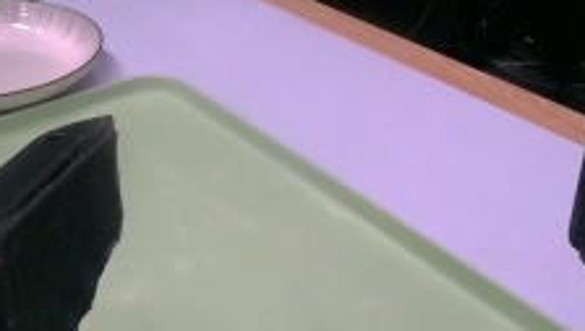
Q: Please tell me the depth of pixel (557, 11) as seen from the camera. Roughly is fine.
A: 2.04m
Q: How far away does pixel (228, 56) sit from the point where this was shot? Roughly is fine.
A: 0.52m
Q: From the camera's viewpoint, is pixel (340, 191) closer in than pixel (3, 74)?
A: Yes
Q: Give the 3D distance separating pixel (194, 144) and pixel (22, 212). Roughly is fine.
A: 0.32m
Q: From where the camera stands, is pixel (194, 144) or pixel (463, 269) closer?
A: Pixel (463, 269)
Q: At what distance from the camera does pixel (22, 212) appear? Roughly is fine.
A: 0.07m
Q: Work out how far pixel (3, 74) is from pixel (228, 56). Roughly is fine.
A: 0.19m
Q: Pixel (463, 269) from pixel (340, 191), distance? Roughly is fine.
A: 0.09m
